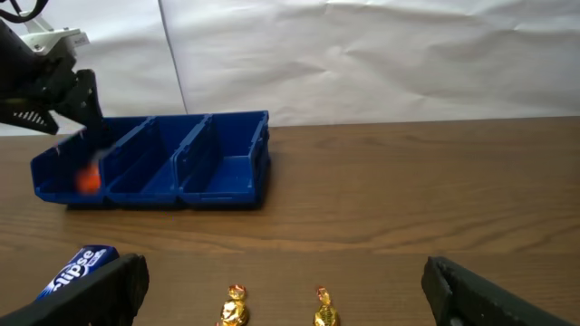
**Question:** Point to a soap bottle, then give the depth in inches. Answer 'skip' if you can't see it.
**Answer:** skip

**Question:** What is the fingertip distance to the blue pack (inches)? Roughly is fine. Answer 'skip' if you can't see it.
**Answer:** 11

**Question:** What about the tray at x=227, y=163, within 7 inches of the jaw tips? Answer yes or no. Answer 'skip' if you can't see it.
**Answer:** No

